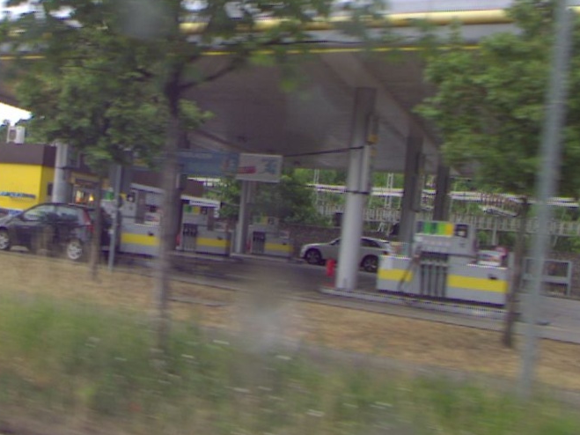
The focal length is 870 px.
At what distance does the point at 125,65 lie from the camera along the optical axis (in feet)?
22.2

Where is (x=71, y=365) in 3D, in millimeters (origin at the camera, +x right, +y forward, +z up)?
(-1837, 7139, -1214)

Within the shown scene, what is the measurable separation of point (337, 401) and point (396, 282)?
1509 centimetres

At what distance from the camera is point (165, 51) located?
7.62 m

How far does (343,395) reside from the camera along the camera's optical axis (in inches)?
284

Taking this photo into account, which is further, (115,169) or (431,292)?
(431,292)

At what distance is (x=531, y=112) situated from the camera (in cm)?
1251

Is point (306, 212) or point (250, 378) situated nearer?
point (250, 378)

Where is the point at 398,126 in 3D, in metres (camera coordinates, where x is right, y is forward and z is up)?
(3.23, 28.62, 2.72)

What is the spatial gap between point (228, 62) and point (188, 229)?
26.7 metres

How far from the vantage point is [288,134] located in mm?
33610

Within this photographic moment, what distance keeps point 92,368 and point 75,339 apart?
1.48ft

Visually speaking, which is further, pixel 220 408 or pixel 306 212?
pixel 306 212

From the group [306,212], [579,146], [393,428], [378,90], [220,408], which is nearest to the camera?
[220,408]

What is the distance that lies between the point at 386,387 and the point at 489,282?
15000 millimetres

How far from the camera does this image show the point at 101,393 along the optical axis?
6523 mm

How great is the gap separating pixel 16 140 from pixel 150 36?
140 feet

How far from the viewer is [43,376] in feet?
22.5

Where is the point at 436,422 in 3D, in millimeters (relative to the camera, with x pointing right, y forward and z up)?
(1049, 6773, -1470)

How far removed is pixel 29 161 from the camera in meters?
40.9

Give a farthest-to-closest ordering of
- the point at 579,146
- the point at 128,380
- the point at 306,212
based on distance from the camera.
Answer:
the point at 306,212 > the point at 579,146 > the point at 128,380

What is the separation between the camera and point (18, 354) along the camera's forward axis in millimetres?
7218

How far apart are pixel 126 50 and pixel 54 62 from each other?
2.07ft
